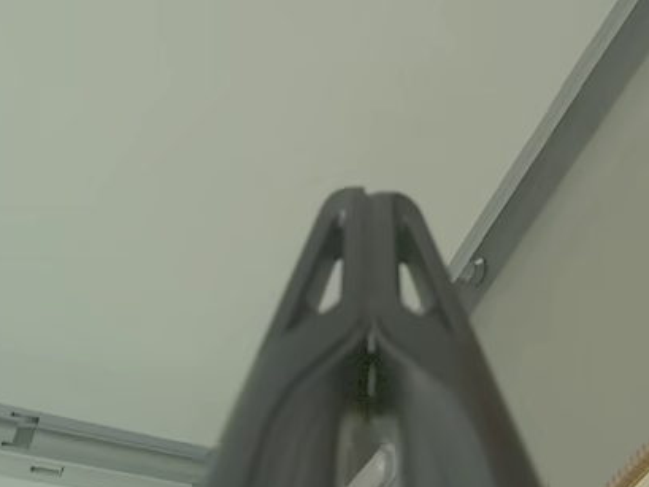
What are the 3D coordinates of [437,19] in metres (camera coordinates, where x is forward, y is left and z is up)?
(0.725, -0.109, 0.214)

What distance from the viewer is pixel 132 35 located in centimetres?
72.3

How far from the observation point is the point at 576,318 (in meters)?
0.805

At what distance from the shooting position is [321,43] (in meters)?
0.736

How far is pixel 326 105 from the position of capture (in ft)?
2.559

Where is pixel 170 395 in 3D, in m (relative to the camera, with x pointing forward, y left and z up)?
(1.025, 0.193, -0.191)

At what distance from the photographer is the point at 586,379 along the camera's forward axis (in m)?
0.766

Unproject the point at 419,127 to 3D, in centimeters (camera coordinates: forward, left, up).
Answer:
(80.0, -10.1, 12.0)

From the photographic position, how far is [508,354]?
886 millimetres

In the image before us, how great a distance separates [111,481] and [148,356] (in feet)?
0.520

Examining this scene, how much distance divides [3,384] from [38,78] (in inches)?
16.95

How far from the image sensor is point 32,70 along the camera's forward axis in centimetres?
74.0

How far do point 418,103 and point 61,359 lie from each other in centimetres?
53.5

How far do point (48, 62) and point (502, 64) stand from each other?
1.450ft

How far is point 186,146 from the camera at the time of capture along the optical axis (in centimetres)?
80.2

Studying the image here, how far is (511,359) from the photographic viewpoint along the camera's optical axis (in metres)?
0.879
